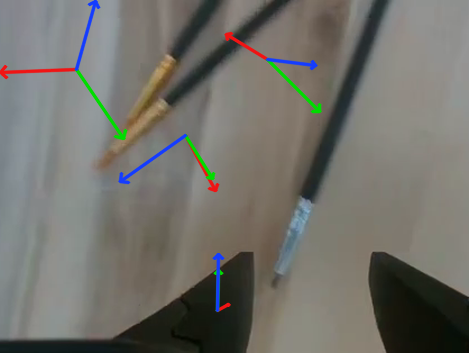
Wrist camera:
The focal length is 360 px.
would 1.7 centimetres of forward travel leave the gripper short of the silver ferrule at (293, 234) Yep.
